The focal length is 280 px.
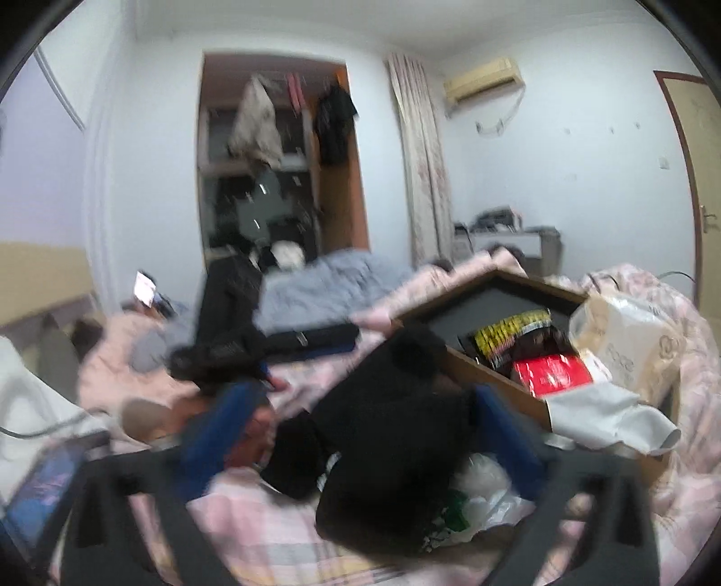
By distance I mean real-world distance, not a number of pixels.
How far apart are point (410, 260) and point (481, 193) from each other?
0.92 metres

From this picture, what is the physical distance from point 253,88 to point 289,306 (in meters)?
1.59

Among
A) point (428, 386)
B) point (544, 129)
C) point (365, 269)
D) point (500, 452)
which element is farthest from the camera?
point (544, 129)

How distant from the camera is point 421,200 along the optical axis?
5.844 ft

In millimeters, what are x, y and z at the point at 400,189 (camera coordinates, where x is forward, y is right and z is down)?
(1773, 280, -816)

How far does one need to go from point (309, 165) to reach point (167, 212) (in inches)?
46.91

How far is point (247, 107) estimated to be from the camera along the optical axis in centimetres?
131.7

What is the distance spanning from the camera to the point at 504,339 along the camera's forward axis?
9.24 inches

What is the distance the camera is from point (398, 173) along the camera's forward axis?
5.728 feet

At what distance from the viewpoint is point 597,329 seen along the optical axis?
20.2cm

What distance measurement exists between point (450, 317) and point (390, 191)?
1604 millimetres

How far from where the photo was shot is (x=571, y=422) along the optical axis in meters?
0.15

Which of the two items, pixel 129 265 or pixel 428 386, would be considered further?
pixel 129 265

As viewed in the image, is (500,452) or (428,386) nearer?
(500,452)

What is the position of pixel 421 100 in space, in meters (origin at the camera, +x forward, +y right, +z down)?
(1.640, 0.470, -1.576)

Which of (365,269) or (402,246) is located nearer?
(365,269)

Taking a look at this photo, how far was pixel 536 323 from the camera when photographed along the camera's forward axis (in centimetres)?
23.2

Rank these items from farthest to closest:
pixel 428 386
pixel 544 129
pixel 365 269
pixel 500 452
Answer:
pixel 544 129 → pixel 365 269 → pixel 428 386 → pixel 500 452

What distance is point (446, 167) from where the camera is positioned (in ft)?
6.00

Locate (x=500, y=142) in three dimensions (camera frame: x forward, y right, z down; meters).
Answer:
(1.728, 1.128, -1.327)

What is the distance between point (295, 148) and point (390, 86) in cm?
87.9

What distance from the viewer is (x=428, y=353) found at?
0.754 ft

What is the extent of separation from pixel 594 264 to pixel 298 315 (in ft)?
6.45
